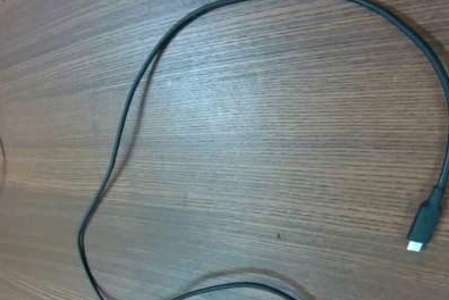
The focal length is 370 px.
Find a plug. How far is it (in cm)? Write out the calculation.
Location: (426, 218)
Opposite edges: (413, 251), (440, 188)
Span in the image = sqrt((440 - 413)**2 + (251 - 188)**2) = 69 px
Physical span ~ 4.1 cm
Depth = focal length * physical span / span in the image = 370 * 4.1 / 69 = 22.0 cm
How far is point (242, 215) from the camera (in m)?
0.281
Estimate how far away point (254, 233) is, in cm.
27.9
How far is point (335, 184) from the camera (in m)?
0.239
